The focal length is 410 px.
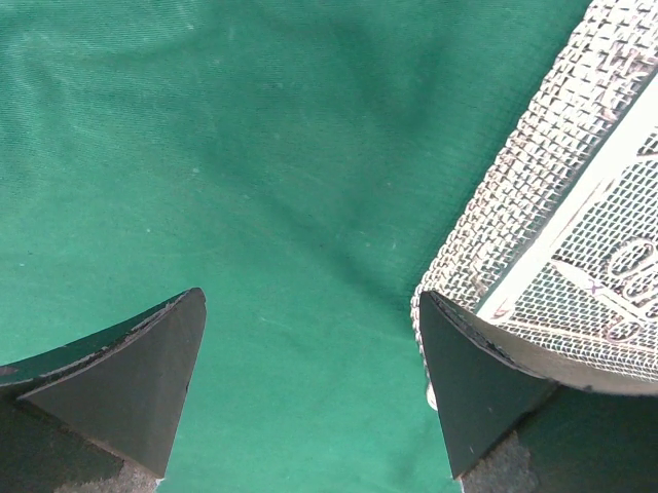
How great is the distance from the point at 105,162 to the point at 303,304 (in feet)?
0.447

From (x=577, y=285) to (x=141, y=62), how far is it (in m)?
0.281

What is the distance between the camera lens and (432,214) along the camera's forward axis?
22.8 centimetres

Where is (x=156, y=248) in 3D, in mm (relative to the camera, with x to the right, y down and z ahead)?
(-94, -2, 223)

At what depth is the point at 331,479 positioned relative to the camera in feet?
1.325

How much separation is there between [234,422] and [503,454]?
290 millimetres

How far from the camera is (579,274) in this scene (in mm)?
260

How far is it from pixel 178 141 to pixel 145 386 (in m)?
0.126

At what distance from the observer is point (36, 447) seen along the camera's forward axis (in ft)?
0.210

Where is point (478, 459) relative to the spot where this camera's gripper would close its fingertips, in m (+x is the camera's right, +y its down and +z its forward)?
(0.040, 0.031, -0.057)

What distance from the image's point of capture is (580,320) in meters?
0.292

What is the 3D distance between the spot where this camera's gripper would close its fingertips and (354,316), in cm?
12.5

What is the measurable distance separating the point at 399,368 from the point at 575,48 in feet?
0.749

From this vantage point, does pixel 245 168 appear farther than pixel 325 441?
No

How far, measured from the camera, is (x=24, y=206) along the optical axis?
201mm

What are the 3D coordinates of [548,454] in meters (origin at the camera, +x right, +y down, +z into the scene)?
(0.035, 0.032, 0.064)

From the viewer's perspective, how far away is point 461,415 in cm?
10.4

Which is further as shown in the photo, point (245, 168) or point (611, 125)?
point (245, 168)

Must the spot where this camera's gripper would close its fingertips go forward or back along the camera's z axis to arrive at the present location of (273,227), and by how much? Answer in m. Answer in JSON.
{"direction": "forward", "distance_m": 0.073}

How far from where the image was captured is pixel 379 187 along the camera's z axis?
0.214 metres

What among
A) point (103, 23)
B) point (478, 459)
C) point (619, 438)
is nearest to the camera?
point (619, 438)

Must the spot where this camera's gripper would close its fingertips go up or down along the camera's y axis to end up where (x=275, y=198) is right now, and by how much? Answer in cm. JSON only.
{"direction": "up", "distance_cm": 4.5}

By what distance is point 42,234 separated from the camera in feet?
0.693

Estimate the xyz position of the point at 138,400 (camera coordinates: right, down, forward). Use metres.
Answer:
(-0.046, 0.036, 0.097)

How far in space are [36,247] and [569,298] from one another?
33.0 cm

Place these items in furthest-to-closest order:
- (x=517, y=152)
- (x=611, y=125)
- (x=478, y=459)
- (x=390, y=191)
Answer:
(x=390, y=191)
(x=517, y=152)
(x=611, y=125)
(x=478, y=459)

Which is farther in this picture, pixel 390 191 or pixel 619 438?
pixel 390 191
